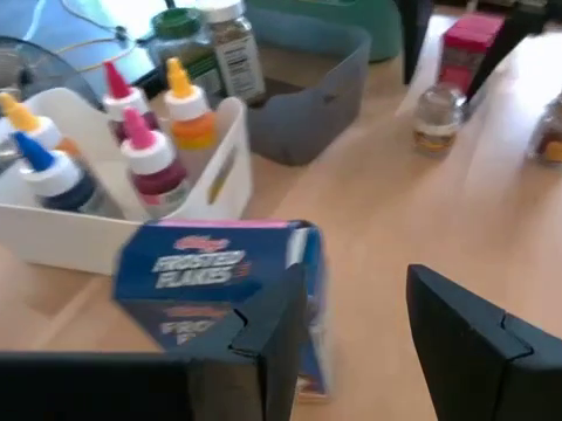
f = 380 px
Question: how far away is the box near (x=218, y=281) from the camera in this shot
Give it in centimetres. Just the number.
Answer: 13.8

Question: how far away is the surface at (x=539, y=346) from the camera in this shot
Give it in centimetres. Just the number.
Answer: 5.6

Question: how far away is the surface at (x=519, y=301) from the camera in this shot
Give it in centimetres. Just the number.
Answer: 24.1

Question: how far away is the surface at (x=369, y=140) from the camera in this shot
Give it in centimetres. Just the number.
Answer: 37.9

